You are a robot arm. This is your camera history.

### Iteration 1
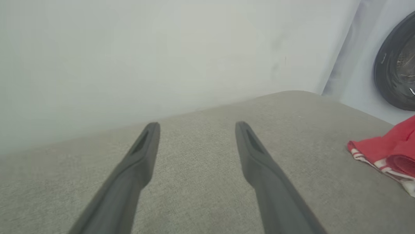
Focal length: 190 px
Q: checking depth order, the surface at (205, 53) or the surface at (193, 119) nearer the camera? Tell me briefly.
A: Going with the surface at (193, 119).
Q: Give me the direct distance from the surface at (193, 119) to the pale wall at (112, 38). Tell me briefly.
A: Around 23.7 centimetres, point to point.
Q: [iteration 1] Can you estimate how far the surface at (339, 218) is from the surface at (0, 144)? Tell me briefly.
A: Roughly 57.2 centimetres in a straight line.

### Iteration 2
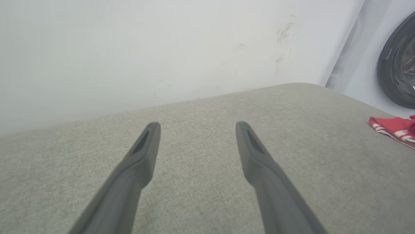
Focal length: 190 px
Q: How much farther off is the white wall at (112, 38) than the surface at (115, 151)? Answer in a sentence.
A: The white wall at (112, 38) is farther by 15.7 centimetres.
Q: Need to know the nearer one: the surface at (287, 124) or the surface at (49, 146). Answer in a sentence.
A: The nearer one is the surface at (49, 146).
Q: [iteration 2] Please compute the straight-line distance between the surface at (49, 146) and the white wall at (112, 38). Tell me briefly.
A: Roughly 24.6 centimetres in a straight line.
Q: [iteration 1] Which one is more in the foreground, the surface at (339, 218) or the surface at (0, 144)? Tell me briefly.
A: Going with the surface at (339, 218).
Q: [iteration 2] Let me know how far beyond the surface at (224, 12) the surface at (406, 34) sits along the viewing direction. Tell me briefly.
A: 31.6 centimetres.
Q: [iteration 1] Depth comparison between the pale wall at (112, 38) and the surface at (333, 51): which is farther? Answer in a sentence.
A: The surface at (333, 51) is farther.
